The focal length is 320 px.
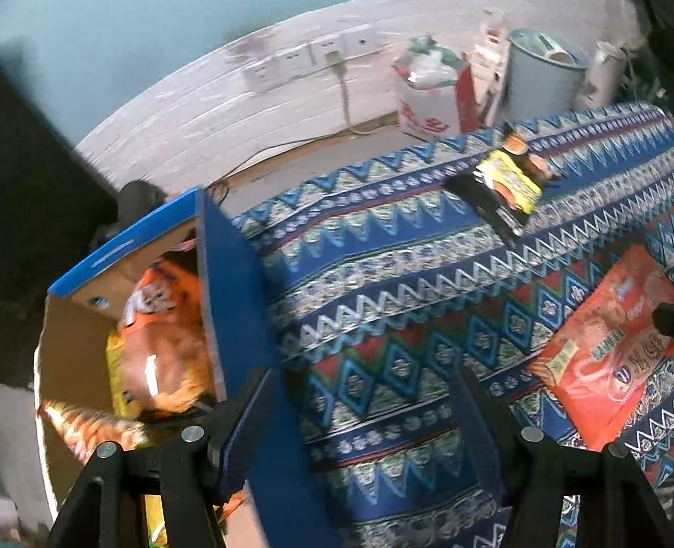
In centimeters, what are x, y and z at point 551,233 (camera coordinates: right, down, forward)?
(20.6, -4.1, 25.8)

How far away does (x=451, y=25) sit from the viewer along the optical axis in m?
0.616

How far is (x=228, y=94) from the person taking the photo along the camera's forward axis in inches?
26.73

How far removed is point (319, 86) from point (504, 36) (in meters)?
0.517

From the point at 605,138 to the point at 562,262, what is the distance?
8.21 inches

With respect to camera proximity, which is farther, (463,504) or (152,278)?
(152,278)

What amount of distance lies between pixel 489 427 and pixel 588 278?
0.257 metres

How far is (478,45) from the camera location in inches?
25.06

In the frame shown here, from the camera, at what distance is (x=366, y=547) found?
0.576ft

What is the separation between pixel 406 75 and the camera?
60.3 cm

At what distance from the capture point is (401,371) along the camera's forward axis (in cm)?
22.1

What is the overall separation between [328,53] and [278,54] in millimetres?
124

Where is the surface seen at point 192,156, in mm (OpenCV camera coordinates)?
(-412, -331, 797)

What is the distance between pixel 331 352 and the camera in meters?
0.245

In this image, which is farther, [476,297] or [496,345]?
[476,297]

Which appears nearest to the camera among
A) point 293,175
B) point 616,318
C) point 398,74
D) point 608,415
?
point 608,415

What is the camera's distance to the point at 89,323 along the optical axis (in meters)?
0.282

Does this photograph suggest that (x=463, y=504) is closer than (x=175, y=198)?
Yes

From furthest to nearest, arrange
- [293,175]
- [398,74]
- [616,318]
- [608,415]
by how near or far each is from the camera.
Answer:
[293,175], [398,74], [616,318], [608,415]

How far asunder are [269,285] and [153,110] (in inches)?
26.74

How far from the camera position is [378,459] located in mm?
198

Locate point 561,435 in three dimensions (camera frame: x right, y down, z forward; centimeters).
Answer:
(17.1, 12.4, 17.7)

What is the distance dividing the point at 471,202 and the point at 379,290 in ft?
0.413
